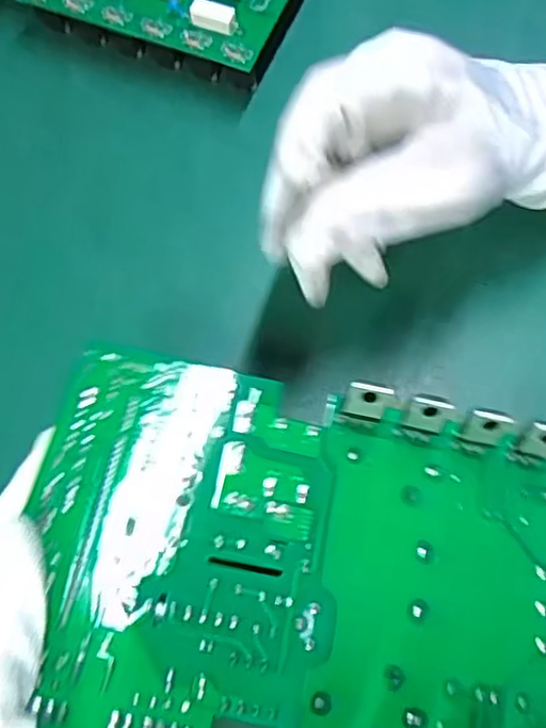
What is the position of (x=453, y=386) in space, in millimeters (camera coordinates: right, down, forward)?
(84, 10, 320)

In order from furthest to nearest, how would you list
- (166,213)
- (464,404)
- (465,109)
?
(166,213), (464,404), (465,109)

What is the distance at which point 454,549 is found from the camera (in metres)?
0.258

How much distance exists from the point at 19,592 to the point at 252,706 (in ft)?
0.261

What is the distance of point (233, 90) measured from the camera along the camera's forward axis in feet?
1.233

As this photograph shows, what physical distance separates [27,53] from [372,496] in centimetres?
30.4

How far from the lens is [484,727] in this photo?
0.774 feet

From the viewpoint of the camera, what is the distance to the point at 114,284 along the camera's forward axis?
331mm

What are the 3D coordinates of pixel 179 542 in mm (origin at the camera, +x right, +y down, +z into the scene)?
(-31, 59, 246)

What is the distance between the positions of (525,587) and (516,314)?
129mm

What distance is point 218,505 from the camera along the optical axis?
0.828 ft

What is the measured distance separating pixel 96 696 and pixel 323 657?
71 mm

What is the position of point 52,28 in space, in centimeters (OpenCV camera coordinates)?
(-12.3, -18.9, 39.1)

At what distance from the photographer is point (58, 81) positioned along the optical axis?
0.375 metres

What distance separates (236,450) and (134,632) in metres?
0.066

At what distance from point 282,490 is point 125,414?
0.206ft

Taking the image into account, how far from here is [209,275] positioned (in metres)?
0.332

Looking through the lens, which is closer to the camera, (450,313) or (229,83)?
(450,313)

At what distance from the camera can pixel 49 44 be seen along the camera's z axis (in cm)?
38.8

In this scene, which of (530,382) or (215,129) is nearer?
(530,382)

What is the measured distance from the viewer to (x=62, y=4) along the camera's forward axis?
1.202 feet

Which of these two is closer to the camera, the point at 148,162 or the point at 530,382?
the point at 530,382

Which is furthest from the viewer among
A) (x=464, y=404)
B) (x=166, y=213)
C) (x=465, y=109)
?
(x=166, y=213)
